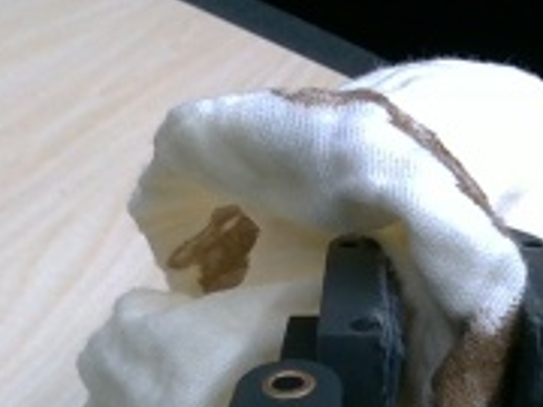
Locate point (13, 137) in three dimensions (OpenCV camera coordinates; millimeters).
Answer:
(-138, -35, 386)

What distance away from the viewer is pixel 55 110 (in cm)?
40.8

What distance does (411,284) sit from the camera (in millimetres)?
91

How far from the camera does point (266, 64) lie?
47.8cm

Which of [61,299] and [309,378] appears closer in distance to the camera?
[309,378]

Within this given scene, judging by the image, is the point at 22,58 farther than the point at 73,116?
Yes

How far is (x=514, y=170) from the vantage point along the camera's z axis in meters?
0.129

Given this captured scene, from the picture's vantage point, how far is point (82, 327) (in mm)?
302

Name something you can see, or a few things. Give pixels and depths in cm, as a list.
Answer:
- cream cloth [342, 182]: 9.4 cm

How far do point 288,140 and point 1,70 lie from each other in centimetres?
37.3

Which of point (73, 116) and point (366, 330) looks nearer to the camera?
point (366, 330)

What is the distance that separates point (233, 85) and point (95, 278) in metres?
0.182

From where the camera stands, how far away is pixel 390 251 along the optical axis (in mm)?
95

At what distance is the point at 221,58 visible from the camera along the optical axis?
18.64 inches

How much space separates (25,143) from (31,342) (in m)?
0.133

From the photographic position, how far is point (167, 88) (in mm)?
439

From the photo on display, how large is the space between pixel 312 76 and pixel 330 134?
388 mm

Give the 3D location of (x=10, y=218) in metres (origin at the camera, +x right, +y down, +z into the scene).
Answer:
(-0.125, 0.008, 0.343)
